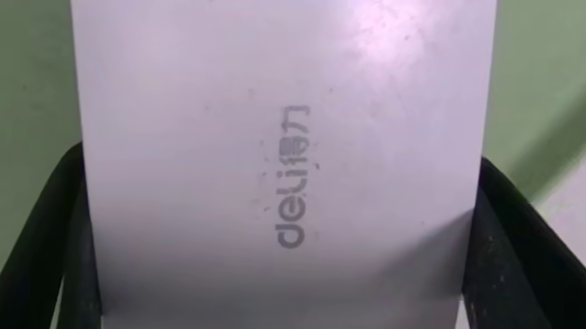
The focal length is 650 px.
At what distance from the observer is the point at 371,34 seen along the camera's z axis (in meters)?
0.103

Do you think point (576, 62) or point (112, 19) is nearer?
point (112, 19)

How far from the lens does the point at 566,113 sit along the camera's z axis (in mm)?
191

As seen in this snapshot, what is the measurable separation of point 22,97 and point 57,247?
7.9 cm

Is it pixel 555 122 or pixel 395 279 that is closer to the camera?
pixel 395 279

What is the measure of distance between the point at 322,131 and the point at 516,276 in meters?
0.037

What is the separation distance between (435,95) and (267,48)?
0.029 m

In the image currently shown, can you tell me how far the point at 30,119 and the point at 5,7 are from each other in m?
0.029

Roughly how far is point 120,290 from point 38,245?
18mm

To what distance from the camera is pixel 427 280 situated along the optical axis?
0.119 meters

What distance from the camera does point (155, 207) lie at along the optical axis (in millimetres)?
106

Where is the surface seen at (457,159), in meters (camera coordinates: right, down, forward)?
(0.027, -0.001, 0.112)

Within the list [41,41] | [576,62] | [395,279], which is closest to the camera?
[395,279]

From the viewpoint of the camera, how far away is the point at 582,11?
184 mm

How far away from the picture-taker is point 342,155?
10.8 cm

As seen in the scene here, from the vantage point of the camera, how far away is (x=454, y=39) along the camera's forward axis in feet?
0.347

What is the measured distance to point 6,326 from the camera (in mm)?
86

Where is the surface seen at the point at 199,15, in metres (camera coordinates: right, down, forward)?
(-0.014, -0.022, 0.098)

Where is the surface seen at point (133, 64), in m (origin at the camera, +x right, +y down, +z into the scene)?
(-0.025, -0.015, 0.099)

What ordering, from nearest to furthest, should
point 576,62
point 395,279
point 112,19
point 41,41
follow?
point 112,19
point 395,279
point 41,41
point 576,62

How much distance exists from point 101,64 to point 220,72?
0.018 metres

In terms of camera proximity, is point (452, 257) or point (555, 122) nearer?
point (452, 257)

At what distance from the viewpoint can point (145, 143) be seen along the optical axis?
0.337 ft
